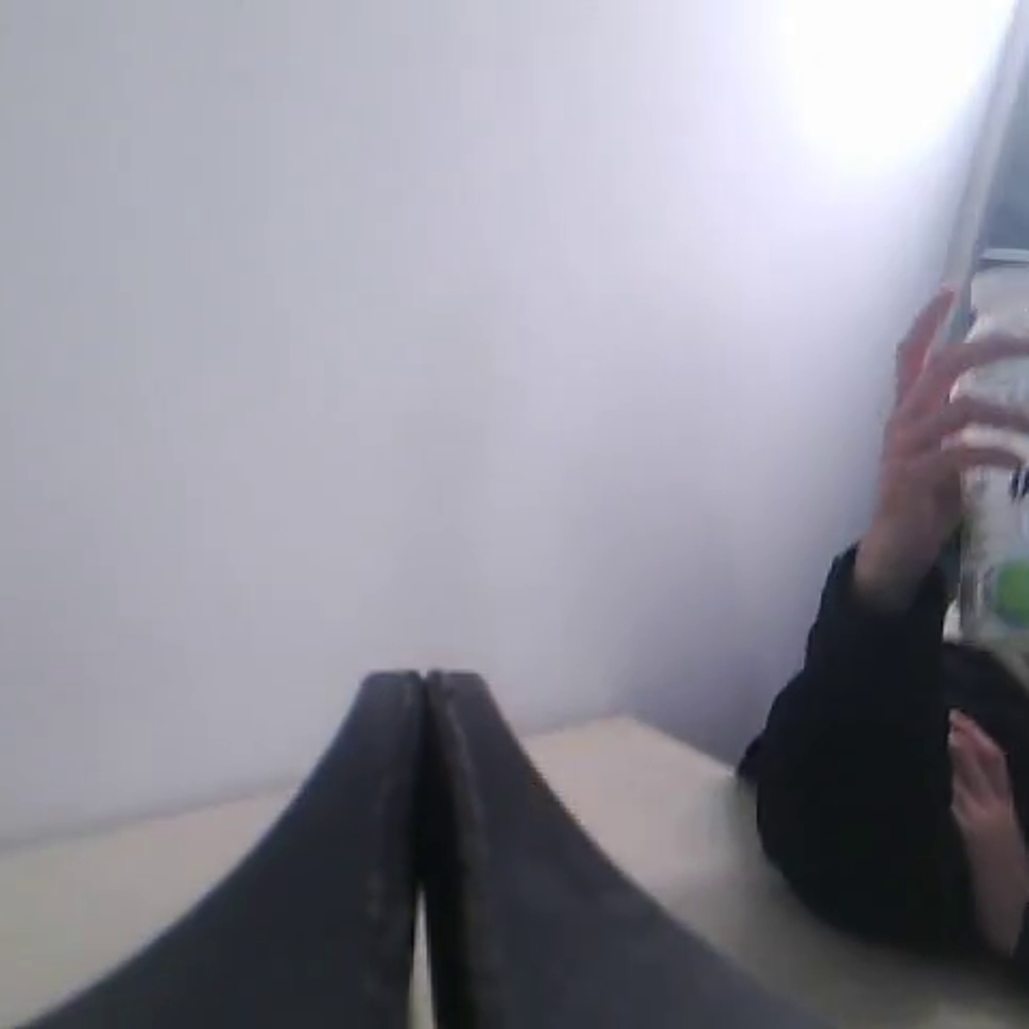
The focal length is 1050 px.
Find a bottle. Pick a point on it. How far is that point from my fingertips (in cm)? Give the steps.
Where the fingertips would meet: pixel (437, 748), depth: about 12.0 cm
Bottle: pixel (1019, 567), depth: about 51.0 cm
Forward = object depth - fingertip depth = 51.0 - 12.0 = 39.0 cm
Right of the fingertips: about 28.4 cm
Down from the fingertips: about 1.6 cm
Distance = sqrt(forward^2 + right^2 + down^2) = sqrt(39.0^2 + 28.4^2 + 1.6^2) = 48.3 cm
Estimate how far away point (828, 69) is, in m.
0.983
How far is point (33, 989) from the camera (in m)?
0.560
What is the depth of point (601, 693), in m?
1.061
